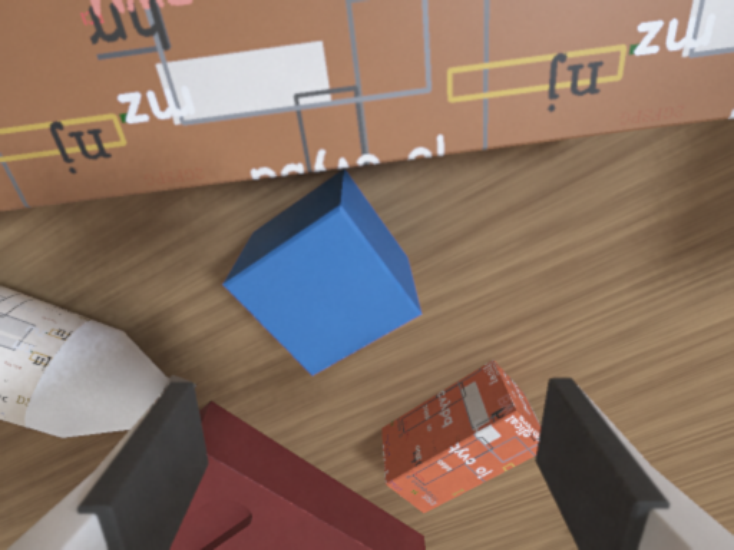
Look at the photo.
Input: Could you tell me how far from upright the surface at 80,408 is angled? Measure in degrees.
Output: 58
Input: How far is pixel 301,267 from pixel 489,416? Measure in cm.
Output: 12.8
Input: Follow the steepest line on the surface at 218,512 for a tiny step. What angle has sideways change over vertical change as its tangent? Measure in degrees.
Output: 90
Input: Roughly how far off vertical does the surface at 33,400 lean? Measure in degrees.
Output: 73
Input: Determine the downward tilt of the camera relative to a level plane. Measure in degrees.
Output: 62
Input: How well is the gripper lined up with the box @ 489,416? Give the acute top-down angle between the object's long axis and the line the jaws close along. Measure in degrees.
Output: 40
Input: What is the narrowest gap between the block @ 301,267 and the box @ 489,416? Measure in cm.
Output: 8.2
